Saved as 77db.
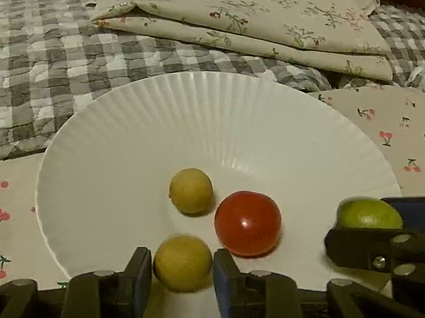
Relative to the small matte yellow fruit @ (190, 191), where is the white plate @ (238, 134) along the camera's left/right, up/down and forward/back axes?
Right 0.036 m, up 0.039 m and forward 0.050 m.
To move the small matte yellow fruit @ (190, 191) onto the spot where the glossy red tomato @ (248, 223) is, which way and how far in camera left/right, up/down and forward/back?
Right 0.029 m, down 0.016 m and back 0.027 m.
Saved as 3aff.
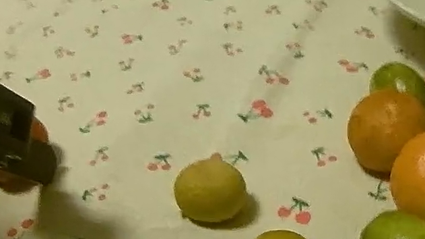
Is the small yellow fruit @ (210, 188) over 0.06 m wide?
No.
